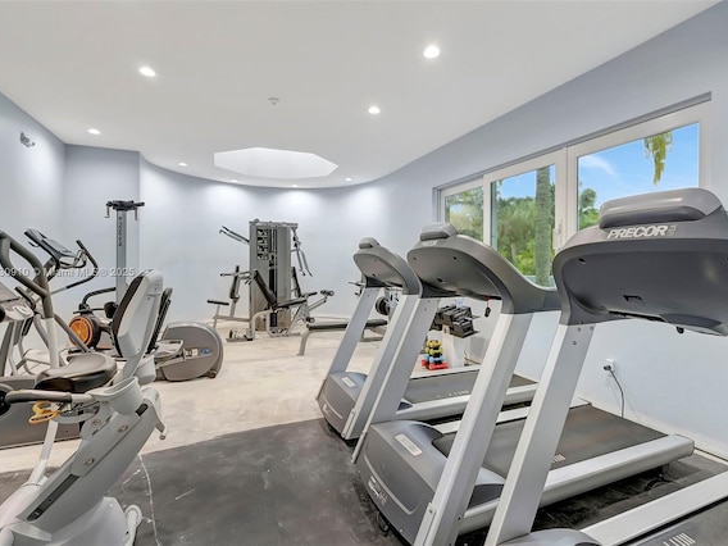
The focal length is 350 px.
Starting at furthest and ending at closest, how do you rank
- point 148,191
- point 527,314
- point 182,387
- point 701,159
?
1. point 148,191
2. point 182,387
3. point 701,159
4. point 527,314

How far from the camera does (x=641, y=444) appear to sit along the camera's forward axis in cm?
201

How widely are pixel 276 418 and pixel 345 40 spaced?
9.61ft

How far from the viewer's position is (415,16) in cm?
234

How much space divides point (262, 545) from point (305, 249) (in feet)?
20.6

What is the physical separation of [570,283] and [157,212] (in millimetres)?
6641

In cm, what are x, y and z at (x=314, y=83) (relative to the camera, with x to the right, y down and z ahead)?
(-44, -174, 327)

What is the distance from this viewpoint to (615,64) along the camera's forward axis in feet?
8.98

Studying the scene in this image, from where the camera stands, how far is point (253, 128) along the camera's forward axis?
434 centimetres

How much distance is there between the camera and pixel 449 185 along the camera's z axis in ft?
16.0

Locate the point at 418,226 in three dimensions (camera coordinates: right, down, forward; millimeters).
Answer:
(864, -729, 5468)

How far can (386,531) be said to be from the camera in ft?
5.18

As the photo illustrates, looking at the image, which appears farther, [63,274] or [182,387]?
[63,274]

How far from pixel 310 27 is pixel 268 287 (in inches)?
169

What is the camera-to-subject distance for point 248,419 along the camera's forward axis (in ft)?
9.20

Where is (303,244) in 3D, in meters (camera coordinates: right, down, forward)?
(-1.26, -0.61, 7.53)

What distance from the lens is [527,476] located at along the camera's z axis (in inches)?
44.9

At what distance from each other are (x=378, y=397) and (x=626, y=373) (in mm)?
2018

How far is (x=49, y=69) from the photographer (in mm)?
3182

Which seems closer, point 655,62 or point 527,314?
point 527,314

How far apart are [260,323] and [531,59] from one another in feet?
18.0

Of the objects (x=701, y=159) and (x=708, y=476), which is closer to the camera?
(x=708, y=476)

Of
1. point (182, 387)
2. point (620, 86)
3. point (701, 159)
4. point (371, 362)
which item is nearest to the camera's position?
point (701, 159)
